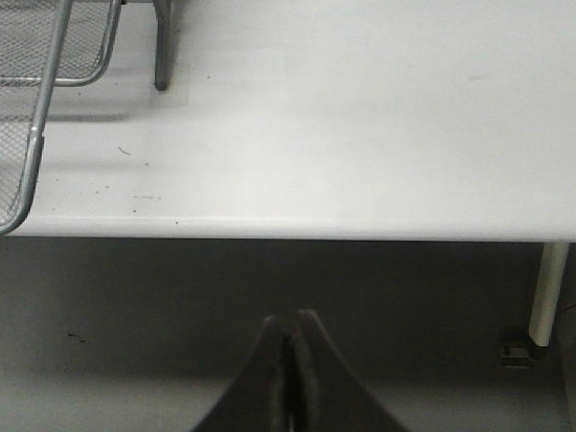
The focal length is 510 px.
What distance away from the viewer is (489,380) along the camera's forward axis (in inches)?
38.24

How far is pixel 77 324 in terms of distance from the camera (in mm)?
1077

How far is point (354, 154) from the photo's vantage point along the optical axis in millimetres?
376

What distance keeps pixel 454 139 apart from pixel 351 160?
0.076m

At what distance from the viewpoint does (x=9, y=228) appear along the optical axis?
0.841 ft

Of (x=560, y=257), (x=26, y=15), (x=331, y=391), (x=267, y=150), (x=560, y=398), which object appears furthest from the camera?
(x=560, y=398)

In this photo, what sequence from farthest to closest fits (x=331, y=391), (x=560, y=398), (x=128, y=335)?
(x=128, y=335)
(x=560, y=398)
(x=331, y=391)

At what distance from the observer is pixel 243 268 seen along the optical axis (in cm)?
108.2

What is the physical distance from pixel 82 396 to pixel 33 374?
11.5cm

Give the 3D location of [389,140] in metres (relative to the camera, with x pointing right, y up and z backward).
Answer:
(0.074, 0.055, -0.378)

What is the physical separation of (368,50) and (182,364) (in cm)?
80.6

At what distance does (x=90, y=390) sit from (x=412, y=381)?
2.071 feet

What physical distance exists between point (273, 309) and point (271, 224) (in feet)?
2.346

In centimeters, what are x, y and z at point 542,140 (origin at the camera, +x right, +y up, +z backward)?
(18.2, 5.4, -37.3)

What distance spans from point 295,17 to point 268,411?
0.397 m

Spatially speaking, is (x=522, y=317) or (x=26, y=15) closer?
(x=26, y=15)

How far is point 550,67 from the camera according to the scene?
395mm

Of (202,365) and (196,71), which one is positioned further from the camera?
(202,365)

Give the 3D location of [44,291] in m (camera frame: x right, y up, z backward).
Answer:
(-0.521, -0.161, -1.106)

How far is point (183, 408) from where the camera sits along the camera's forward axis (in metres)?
1.005

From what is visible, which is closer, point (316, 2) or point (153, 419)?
point (316, 2)

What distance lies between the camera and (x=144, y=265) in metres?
1.103

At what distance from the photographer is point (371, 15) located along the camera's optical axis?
16.54 inches
